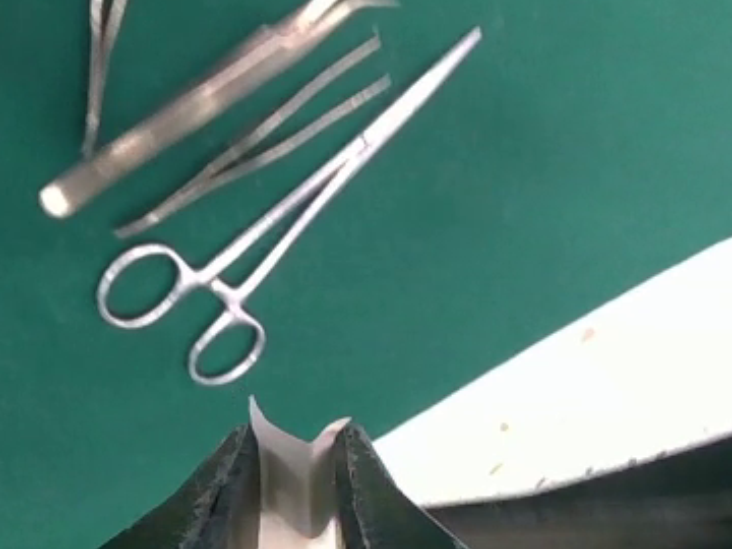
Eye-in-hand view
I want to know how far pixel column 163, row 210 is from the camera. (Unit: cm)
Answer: approximately 23.9 cm
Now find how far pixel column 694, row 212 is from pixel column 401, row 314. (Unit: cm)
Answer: approximately 20.5 cm
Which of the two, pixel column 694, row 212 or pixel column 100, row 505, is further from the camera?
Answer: pixel column 694, row 212
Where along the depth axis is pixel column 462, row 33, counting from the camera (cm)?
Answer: approximately 27.6 cm
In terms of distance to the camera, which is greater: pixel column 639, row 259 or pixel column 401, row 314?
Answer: pixel column 639, row 259
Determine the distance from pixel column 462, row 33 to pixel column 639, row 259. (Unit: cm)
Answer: approximately 21.4 cm
